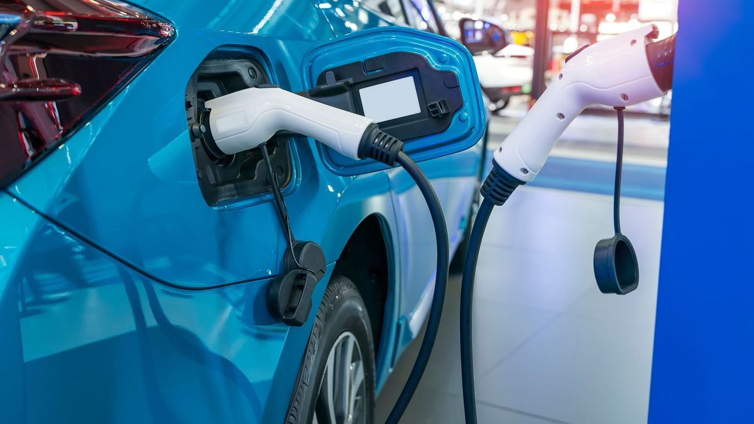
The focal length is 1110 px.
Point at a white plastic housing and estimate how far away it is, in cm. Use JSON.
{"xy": [577, 93], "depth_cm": 115.0}
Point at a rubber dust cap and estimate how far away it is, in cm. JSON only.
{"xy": [616, 266], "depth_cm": 118.4}
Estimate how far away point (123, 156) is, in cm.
104.7
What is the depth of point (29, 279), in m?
0.97
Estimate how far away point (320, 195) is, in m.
1.36
